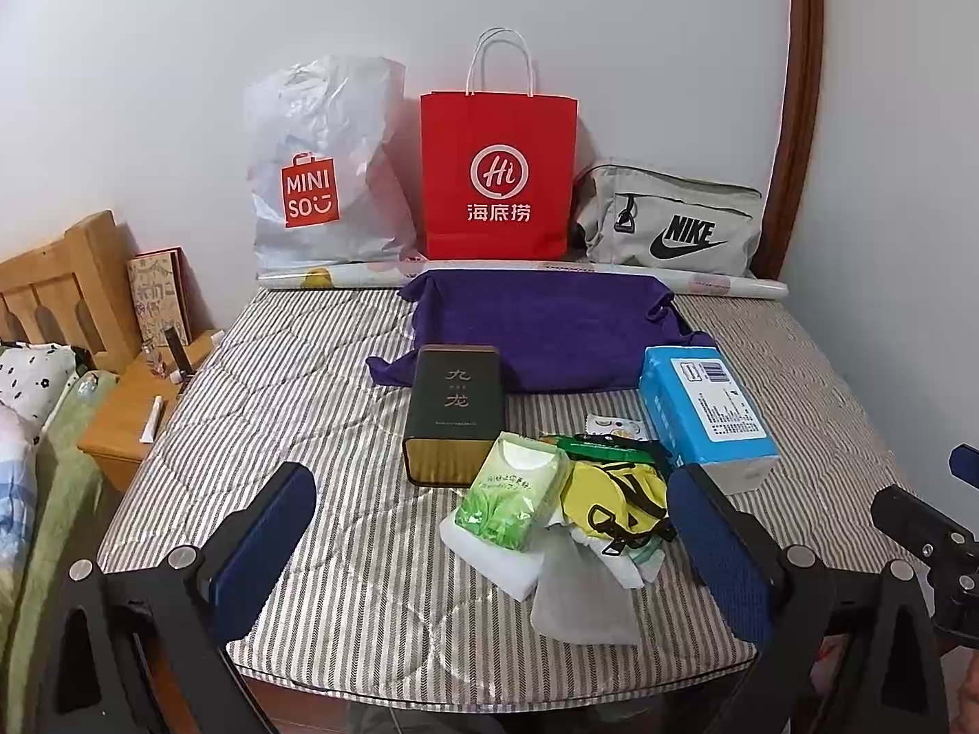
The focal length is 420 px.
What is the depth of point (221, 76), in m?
0.53
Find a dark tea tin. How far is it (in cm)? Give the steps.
Pixel: (455, 412)
Edge pixels: (406, 415), (505, 419)
Apparent size = √((505 − 406)² + (419 − 415)²) = 99 px
Physical size ≈ 7.7 cm
Depth = focal length × physical size ÷ apparent size = 420 × 7.7 ÷ 99 = 32.7 cm
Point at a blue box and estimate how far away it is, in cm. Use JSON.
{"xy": [706, 415], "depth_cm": 33.4}
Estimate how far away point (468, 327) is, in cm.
52.8
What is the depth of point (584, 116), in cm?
64.9
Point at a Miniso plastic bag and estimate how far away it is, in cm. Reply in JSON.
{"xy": [325, 171], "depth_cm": 51.2}
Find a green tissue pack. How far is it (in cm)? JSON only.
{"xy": [510, 491], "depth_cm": 25.9}
